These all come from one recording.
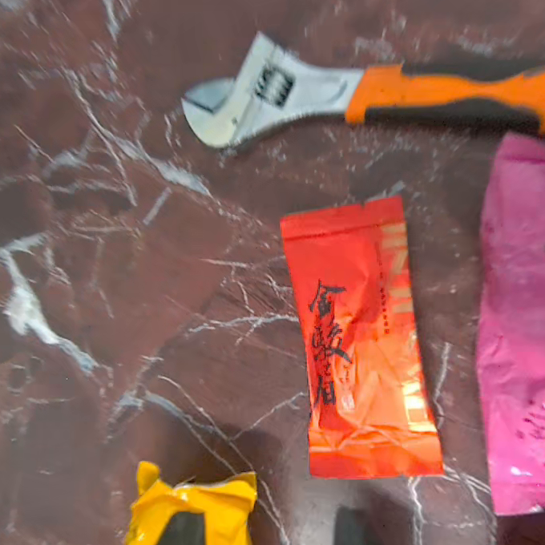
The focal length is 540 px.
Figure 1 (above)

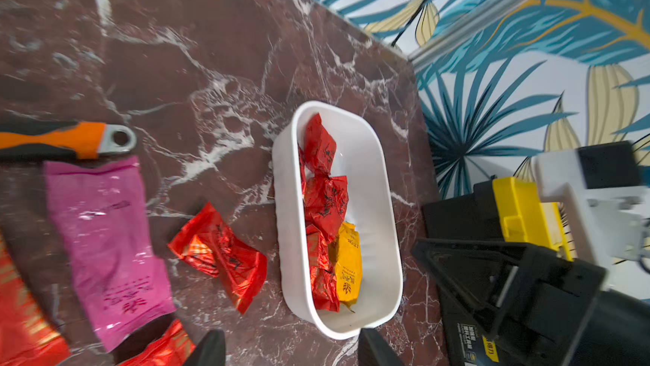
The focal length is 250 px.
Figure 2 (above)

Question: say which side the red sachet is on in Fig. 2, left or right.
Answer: left

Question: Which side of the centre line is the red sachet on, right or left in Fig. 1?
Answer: right

